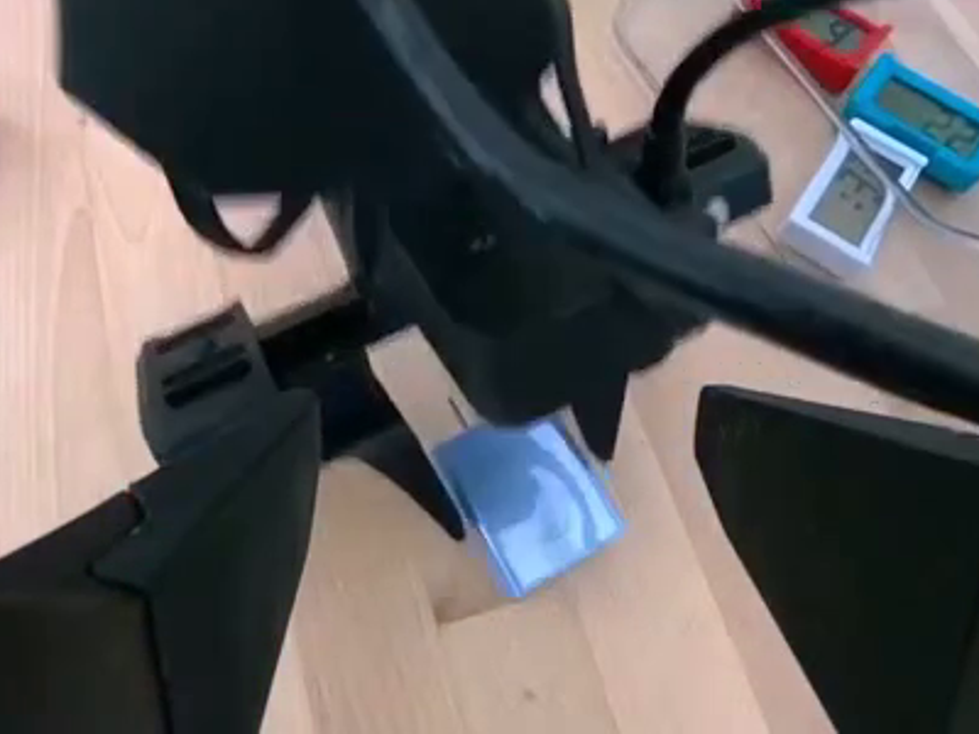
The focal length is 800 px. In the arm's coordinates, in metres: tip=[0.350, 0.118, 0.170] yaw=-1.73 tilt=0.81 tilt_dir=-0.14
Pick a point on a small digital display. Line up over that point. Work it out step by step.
Small digital display: at (901, 99)
Spot straight below the gripper: (482, 574)
Error right in the image ≈ 0.187 m
Error up in the image ≈ 0.197 m
Image right, in the arm's axes = (cos(yaw), sin(yaw)) = (cos(-1.73), sin(-1.73)) = (-0.159, -0.987)
Image up, in the arm's axes = (-sin(yaw), cos(yaw)) = (0.987, -0.159)
Move = error right × image right + error up × image up = 0.187 × (-0.159, -0.987) + 0.197 × (0.987, -0.159) = (0.165, -0.216) m
Target = tip + move = (0.350, 0.118) + (0.165, -0.216) = (0.515, -0.098) m
Length of the move = √(0.165² + (-0.216)²) = 0.272 m
Lined up to begin with (within 0.02 m)? 0.272 ≥ 0.02, so no
